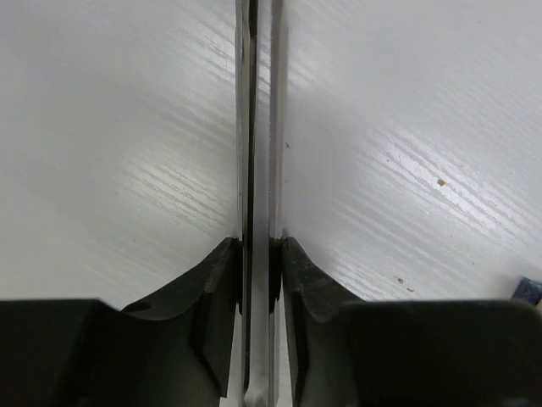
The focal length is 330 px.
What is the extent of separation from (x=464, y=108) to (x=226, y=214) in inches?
4.28

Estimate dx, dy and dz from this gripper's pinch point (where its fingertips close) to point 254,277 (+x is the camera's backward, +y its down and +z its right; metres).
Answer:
(-0.004, 0.016, -0.003)

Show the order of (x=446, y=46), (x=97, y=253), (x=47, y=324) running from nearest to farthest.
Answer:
(x=47, y=324) < (x=446, y=46) < (x=97, y=253)

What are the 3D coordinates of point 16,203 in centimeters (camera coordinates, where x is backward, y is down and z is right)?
(-14.8, -0.2, -11.6)

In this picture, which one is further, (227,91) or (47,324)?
(227,91)

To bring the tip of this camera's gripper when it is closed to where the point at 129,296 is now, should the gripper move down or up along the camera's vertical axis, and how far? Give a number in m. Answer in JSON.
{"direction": "down", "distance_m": 0.026}

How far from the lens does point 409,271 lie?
152 mm

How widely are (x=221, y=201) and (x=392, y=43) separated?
0.094m

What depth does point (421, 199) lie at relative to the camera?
144 millimetres

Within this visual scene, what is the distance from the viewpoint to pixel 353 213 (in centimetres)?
14.6

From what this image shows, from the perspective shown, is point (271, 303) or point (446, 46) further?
point (271, 303)

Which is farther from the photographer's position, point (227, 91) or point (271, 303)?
point (271, 303)

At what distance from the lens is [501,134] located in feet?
0.447

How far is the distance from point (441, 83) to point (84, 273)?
0.179m

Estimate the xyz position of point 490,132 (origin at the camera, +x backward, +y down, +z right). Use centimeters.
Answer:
(-13.6, -3.1, 9.0)

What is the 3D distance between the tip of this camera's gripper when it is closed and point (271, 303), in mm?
29

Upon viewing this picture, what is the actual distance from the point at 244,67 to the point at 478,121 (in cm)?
9.9

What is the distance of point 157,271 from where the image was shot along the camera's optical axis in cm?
15.5

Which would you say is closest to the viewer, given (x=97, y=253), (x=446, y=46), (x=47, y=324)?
(x=47, y=324)

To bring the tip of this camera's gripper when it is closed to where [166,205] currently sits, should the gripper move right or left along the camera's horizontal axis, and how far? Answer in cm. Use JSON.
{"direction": "left", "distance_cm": 4.2}

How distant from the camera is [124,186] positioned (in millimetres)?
145

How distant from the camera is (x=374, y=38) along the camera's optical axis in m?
0.129

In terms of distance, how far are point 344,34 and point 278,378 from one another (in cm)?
16.1

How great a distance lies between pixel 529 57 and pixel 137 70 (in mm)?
156

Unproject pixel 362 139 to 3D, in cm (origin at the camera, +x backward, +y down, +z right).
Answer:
(-13.8, -2.9, 3.7)

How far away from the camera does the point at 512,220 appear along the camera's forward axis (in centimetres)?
14.5

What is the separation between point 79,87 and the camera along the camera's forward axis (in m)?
0.135
